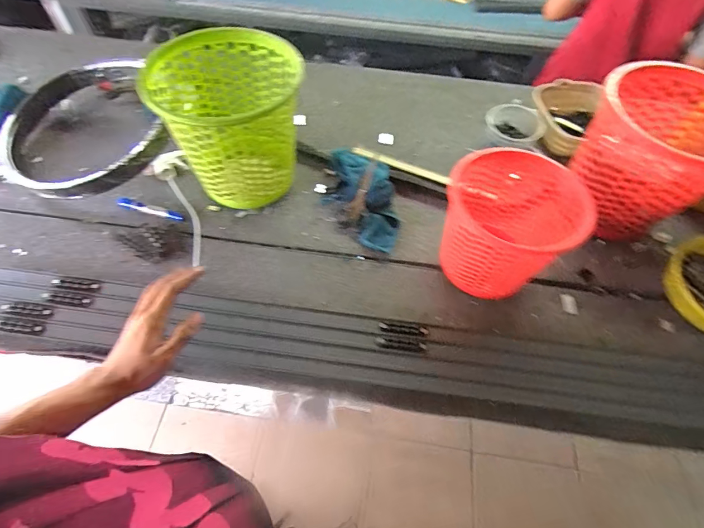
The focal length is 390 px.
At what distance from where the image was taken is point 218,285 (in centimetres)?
68.5

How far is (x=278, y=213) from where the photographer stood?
761 millimetres

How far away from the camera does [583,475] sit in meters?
1.571

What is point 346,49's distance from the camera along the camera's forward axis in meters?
1.588

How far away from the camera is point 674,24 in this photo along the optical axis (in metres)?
1.039

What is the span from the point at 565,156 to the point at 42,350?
3.457ft

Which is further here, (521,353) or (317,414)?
(317,414)

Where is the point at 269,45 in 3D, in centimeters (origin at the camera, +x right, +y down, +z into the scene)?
(-14.0, -36.9, 65.2)

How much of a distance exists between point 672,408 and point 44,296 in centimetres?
101.0

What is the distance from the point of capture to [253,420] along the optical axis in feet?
5.011

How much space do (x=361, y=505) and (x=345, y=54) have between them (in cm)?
176.7

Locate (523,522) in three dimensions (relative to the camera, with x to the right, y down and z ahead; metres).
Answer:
(0.697, 1.049, 1.567)

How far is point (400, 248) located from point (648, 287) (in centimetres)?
46.8

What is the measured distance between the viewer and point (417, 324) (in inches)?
25.82

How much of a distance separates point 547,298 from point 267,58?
2.171 feet

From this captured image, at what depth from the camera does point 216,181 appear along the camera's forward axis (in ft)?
2.228

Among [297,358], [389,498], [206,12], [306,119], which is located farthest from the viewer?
[389,498]

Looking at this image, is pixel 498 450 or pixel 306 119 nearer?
pixel 306 119

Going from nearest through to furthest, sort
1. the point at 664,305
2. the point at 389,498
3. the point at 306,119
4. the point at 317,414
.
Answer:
the point at 664,305
the point at 306,119
the point at 389,498
the point at 317,414

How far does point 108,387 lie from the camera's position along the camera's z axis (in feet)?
1.489

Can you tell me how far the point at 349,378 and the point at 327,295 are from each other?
5.90 inches

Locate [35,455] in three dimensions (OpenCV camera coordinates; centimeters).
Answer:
(-22.0, 13.3, 26.8)

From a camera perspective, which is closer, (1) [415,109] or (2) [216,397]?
(1) [415,109]
